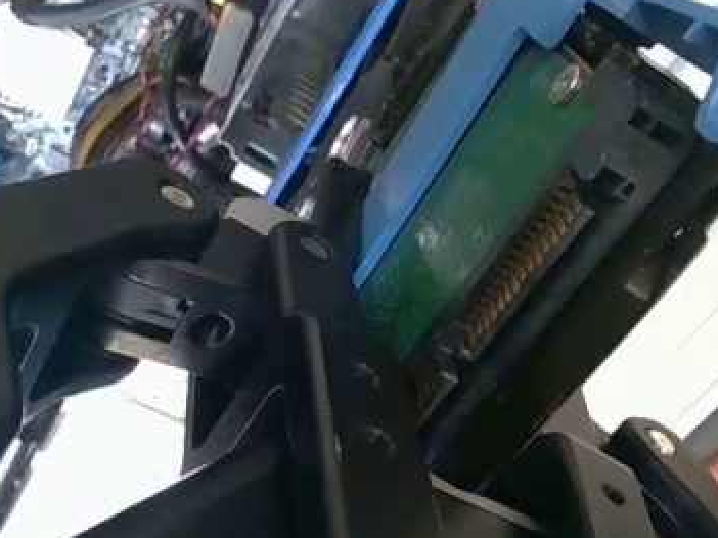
What's the distance between the spot at column 610, row 105 and the spot at column 166, row 50? (in inches) Number only.
=> 10.5
Relative to the camera, is the spot at column 518, row 242 farther off than the spot at column 166, row 50? Write 1 for yes and 0 for no.
=> 0
Work out how far the spot at column 682, row 113 is from the camera's viewpoint. (in inches) Number only.
=> 3.7
What's the z-distance of the spot at column 618, row 119 from the camera? (in inches) Number only.
=> 3.8
